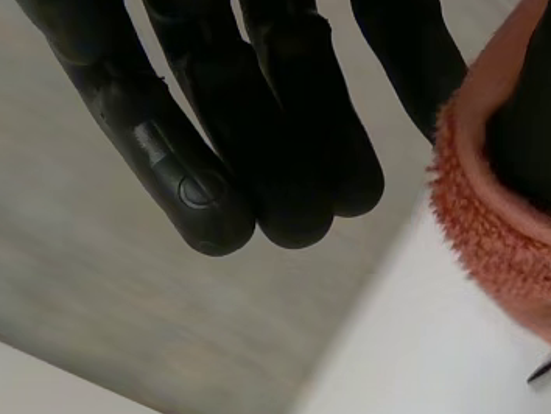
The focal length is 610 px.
What depth does the camera see the spot at (x=393, y=234) at?
[A] 167 cm
[B] 106 cm
[C] 67 cm
[D] 43 cm
=> C
Say the depth of the spot at (x=393, y=341).
[A] 57 cm
[B] 115 cm
[C] 28 cm
=> A
At what distance from the camera does the spot at (x=145, y=322) appear?
[A] 147 cm
[B] 66 cm
[C] 99 cm
=> B
Please estimate how far the spot at (x=393, y=341) lies from the spot at (x=338, y=285).
[A] 21 cm
[B] 7 cm
[C] 12 cm
=> C
Tell me the distance between the spot at (x=19, y=329) and the spot at (x=145, y=322).
[A] 19 cm
[B] 12 cm
=> B
How far is the spot at (x=338, y=285) from me, looking through this camera?
[A] 68 cm
[B] 98 cm
=> A
From the camera, how far is the spot at (x=19, y=329)?
[A] 108 cm
[B] 181 cm
[C] 65 cm
[D] 39 cm
=> C
